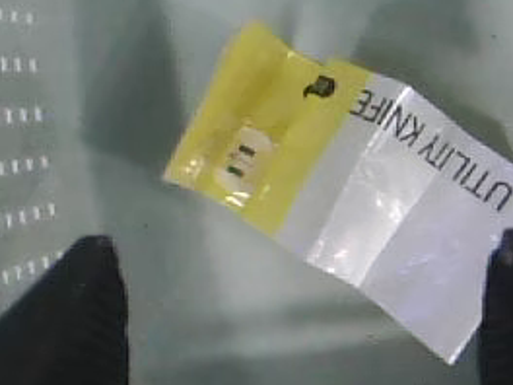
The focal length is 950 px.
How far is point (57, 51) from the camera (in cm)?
21.6
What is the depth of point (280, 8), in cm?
22.1
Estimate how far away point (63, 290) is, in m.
0.10
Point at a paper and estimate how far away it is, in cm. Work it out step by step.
Location: (360, 185)
Opposite edges: (307, 261), (416, 92)
Apparent size = sqrt((416 - 307)^2 + (261 - 92)^2) = 201 px
Actual size ≈ 4.0 cm
Depth = focal length * actual size / apparent size = 950 * 4.0 / 201 = 18.9 cm
